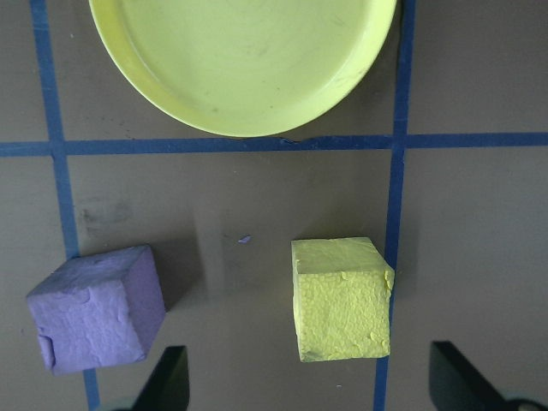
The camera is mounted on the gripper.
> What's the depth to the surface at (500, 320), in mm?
About 322 millimetres
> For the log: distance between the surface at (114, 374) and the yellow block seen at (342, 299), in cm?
About 20.3 centimetres
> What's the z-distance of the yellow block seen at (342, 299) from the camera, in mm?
About 242 millimetres
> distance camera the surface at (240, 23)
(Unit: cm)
About 25.4 centimetres
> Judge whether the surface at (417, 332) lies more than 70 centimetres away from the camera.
Nope
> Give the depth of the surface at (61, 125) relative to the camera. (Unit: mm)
About 268 millimetres
